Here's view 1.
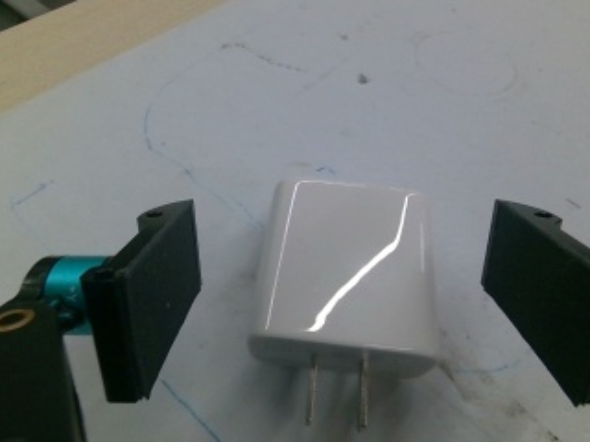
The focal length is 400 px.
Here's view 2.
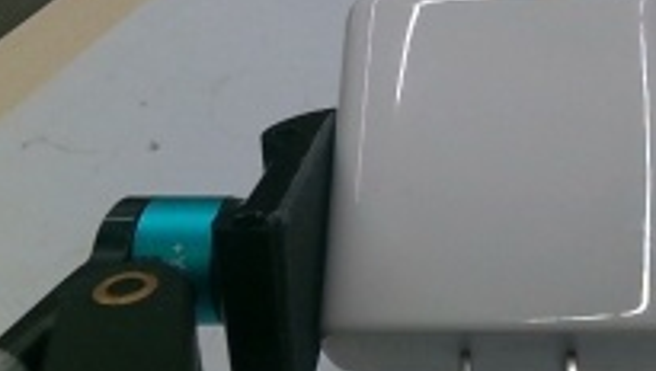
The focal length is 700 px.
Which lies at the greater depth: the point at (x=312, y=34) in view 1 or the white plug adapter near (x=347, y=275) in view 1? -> the point at (x=312, y=34) in view 1
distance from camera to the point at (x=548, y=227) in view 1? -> around 0.080m
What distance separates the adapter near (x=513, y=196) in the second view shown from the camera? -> around 0.088m
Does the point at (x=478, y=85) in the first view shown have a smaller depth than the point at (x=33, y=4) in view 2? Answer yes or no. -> yes
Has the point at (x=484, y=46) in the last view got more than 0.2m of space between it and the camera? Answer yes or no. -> no
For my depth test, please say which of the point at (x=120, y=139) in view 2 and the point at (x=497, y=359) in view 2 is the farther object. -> the point at (x=120, y=139) in view 2
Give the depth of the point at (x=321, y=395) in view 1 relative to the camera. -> around 0.106m
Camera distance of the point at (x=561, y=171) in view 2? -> around 0.087m
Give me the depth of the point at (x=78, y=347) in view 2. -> around 0.067m
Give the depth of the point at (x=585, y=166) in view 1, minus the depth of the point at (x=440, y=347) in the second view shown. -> 0.070m
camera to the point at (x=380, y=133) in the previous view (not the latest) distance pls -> around 0.161m
